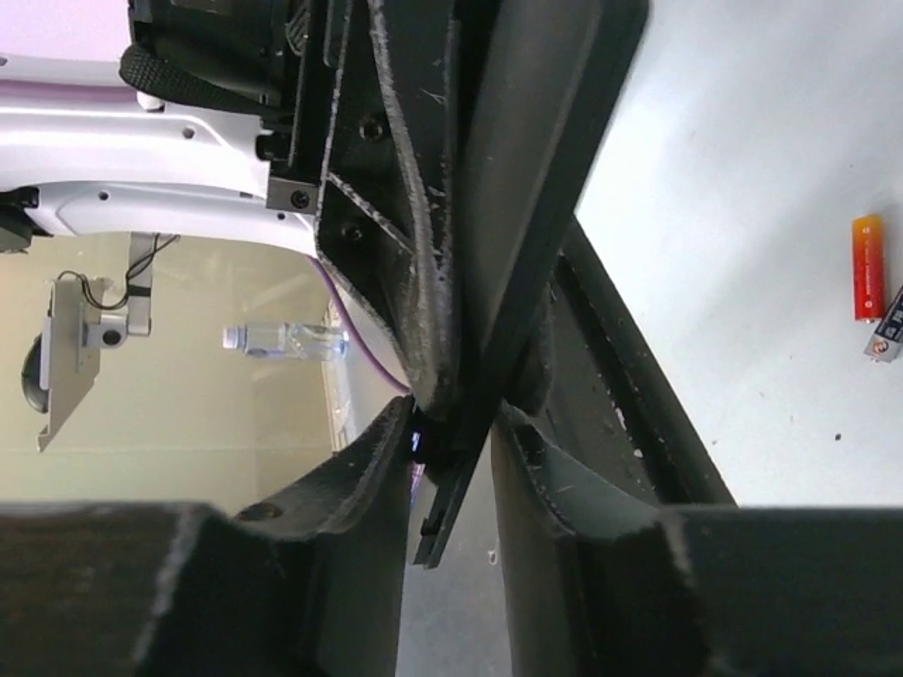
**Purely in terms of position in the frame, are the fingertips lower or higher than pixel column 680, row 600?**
The fingertips are higher in the frame.

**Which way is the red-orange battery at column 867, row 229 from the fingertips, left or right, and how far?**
The side offset from the fingertips to the red-orange battery at column 867, row 229 works out to 169 mm to the right.

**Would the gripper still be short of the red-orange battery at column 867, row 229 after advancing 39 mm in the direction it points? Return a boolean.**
true

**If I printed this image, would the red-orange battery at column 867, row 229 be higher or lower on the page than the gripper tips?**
The red-orange battery at column 867, row 229 is higher in the image.

